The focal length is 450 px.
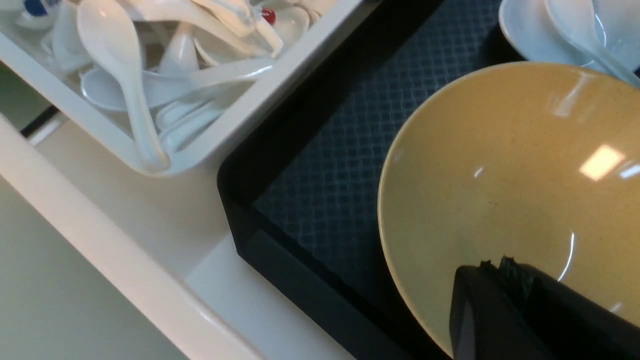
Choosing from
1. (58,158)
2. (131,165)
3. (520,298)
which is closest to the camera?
(520,298)

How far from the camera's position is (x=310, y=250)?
0.350 meters

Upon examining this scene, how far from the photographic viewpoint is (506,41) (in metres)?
0.421

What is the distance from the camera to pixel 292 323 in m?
0.332

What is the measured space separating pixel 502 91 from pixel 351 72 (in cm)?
13.5

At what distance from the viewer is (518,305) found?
0.329ft

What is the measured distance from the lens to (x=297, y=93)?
0.389m

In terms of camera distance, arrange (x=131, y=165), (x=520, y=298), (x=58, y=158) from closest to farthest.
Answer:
(x=520, y=298) → (x=131, y=165) → (x=58, y=158)

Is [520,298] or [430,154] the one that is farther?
[430,154]

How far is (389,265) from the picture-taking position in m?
0.265

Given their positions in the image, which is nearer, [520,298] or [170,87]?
[520,298]

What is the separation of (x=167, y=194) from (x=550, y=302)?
1.062ft

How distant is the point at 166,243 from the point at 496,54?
1.091ft

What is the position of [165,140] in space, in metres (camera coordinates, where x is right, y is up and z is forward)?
(-0.101, 0.029, 0.291)

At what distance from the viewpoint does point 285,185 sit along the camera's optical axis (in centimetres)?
36.9

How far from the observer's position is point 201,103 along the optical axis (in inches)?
13.49

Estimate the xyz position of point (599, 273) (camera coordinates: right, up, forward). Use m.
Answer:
(0.195, -0.062, 0.319)

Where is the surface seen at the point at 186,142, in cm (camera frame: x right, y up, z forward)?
(-8.9, 2.8, 29.9)

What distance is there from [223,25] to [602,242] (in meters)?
0.328

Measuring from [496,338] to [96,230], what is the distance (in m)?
0.190

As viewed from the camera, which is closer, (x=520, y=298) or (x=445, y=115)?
(x=520, y=298)

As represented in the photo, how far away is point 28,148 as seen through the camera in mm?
229

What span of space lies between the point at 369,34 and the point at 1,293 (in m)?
0.371
